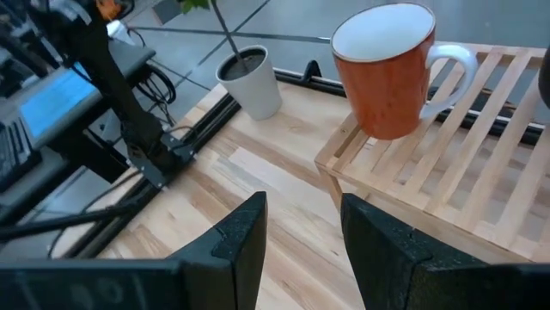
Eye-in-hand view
Operator: Left or right: where is the brown-orange mug at column 387, row 70 relative to the jaws? Reply in plain English.
Robot: The lateral correction needed for the brown-orange mug at column 387, row 70 is to the right.
Operator: How much should the hand move up or down, in its own frame, to line up with the brown-orange mug at column 387, row 70? Reply in plain English.
Robot: Aligning the fingers with the brown-orange mug at column 387, row 70, as seen in the wrist camera, takes a vertical move of 4.1 centimeters up.
Operator: Moving forward 40 centimeters along where it's aimed, does the hand stay short of the brown-orange mug at column 387, row 70?
Robot: no
